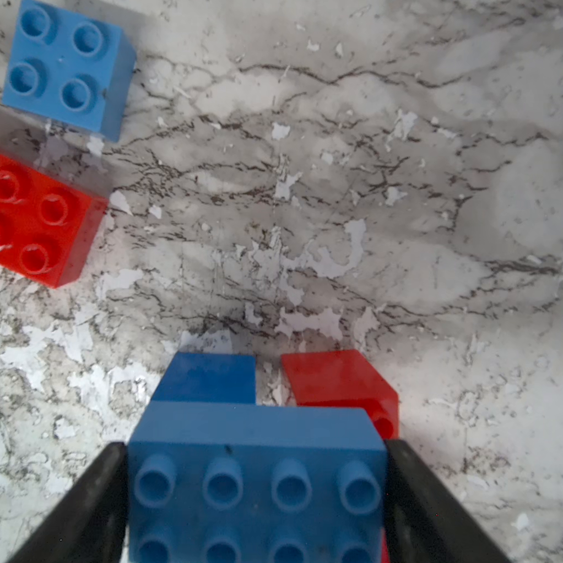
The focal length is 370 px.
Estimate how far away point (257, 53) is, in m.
0.14
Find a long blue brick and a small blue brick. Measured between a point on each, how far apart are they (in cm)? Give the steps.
Long blue brick: pixel (205, 377), depth: about 12.2 cm
Small blue brick: pixel (72, 58), depth: about 11.8 cm
Gap in the image plane: about 10.4 cm
Depth gap = 12.2 - 11.8 = 0.4 cm
Total distance = sqrt(gap in the image plane^2 + depth gap^2) = sqrt(10.4^2 + 0.4^2) = 10.4 cm
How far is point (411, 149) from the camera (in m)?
0.14
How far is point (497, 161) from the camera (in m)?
0.15
